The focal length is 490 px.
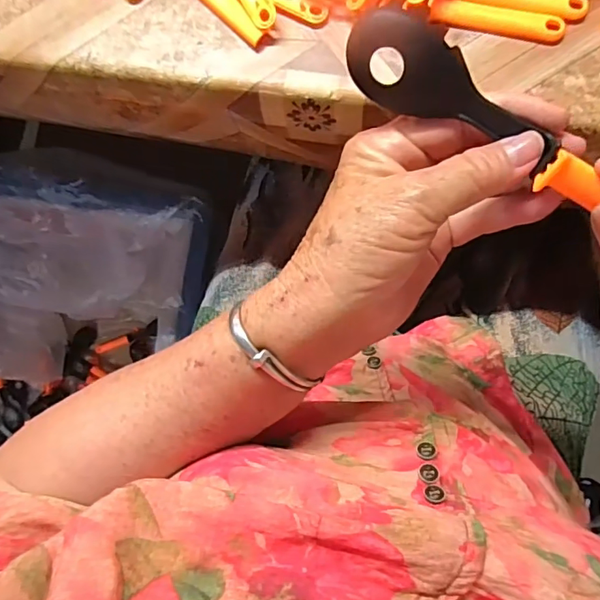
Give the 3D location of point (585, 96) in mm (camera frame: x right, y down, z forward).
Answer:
(157, -111, 275)

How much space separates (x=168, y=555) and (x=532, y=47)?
1.043ft

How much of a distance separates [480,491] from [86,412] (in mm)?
214

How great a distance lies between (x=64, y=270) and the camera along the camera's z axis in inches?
28.67

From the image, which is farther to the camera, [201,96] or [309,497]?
[201,96]

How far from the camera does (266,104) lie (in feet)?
1.017

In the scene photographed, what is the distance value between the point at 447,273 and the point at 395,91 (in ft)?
0.960

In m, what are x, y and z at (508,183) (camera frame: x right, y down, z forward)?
(0.087, -0.048, 0.206)

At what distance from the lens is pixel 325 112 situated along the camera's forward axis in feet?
1.002

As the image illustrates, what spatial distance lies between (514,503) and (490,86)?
0.761 ft

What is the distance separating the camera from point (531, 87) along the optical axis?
0.280 metres

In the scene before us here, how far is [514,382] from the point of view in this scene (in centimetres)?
38.9

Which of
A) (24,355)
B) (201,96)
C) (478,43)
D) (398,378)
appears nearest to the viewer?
(478,43)

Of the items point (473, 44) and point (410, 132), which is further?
point (473, 44)

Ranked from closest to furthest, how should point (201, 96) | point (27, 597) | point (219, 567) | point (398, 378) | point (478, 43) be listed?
point (27, 597)
point (219, 567)
point (478, 43)
point (201, 96)
point (398, 378)

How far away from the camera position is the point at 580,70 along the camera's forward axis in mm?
279

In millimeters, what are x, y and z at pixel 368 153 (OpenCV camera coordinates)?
(31, -64, 222)

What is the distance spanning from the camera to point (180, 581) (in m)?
0.181

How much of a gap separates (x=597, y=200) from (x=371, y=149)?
0.096 metres

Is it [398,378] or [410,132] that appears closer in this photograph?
[410,132]

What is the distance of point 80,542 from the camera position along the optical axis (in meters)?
0.177

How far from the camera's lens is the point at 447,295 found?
0.463 meters

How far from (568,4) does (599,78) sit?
0.145ft
